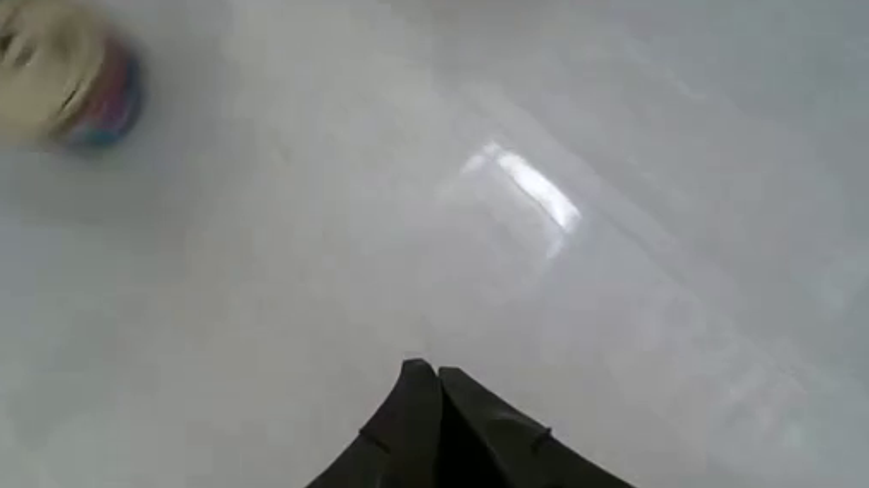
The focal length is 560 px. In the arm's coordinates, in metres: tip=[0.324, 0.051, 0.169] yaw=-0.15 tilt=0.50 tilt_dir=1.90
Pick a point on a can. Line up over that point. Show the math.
Can: at (47, 65)
Where the gripper would land: (492, 356)
Error right in the image ≈ -0.217 m
Error up in the image ≈ 0.147 m
Image right, in the arm's axes = (cos(yaw), sin(yaw)) = (cos(-0.15), sin(-0.15)) = (0.989, -0.149)
Image up, in the arm's axes = (-sin(yaw), cos(yaw)) = (0.149, 0.989)
Move = error right × image right + error up × image up = -0.217 × (0.989, -0.149) + 0.147 × (0.149, 0.989) = (-0.193, 0.178) m
Target = tip + move = (0.324, 0.051) + (-0.193, 0.178) = (0.131, 0.229) m
Length of the move = √((-0.193)² + 0.178²) = 0.263 m
Lined up before the move (within 0.02 m)? 0.263 ≥ 0.02, so no
